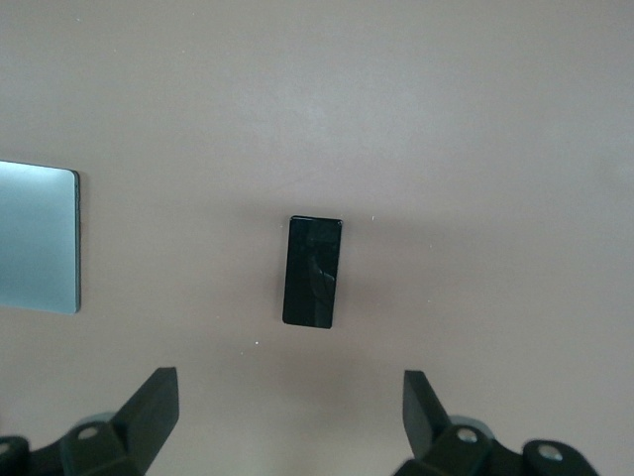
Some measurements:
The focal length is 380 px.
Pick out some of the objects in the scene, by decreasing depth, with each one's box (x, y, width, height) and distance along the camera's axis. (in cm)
1. silver laptop: [0, 162, 80, 151], 54.8 cm
2. black smartphone: [282, 216, 61, 112], 52.9 cm

